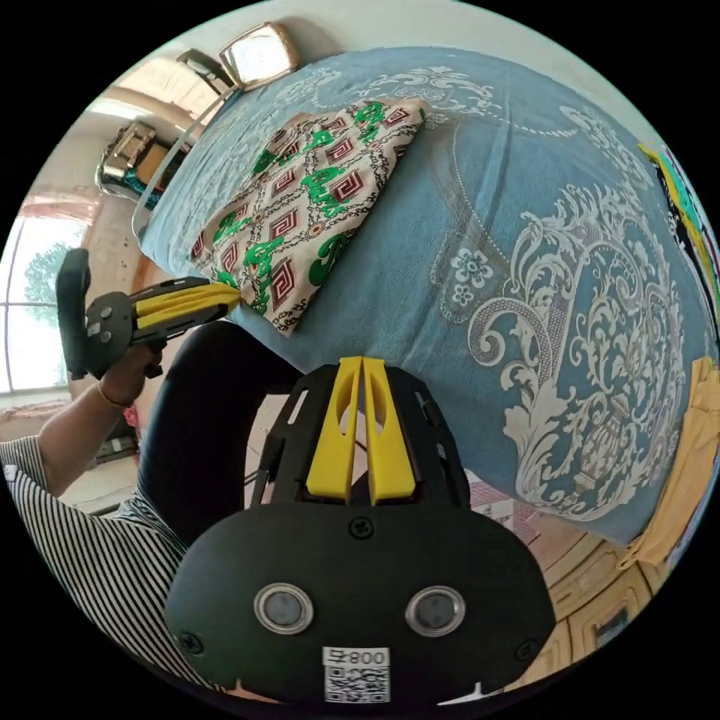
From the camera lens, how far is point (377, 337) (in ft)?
0.78

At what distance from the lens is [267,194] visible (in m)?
0.29

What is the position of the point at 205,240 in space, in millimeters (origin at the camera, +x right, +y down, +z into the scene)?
(-326, -260, 320)

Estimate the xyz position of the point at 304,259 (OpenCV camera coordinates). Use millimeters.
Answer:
(-76, -140, 253)

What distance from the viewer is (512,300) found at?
0.19 m

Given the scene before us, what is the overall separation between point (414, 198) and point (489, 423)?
0.29 meters

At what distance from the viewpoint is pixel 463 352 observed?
0.21m

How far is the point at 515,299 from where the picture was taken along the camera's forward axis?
190 mm

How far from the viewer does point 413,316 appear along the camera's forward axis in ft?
0.74

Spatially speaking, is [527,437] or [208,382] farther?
[208,382]

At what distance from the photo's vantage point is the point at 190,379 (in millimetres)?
293

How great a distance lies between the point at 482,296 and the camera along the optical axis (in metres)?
0.20

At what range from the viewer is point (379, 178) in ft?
0.73

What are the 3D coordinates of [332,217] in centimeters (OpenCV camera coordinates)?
(-4.0, -20.2, 24.5)

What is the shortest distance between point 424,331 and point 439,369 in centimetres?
4.4

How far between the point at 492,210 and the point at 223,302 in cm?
38.4

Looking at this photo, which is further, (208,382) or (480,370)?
(208,382)

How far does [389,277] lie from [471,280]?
95 millimetres

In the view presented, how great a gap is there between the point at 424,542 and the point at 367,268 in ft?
0.85

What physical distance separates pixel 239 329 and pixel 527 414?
0.45 m

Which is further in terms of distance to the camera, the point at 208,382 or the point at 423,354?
the point at 208,382
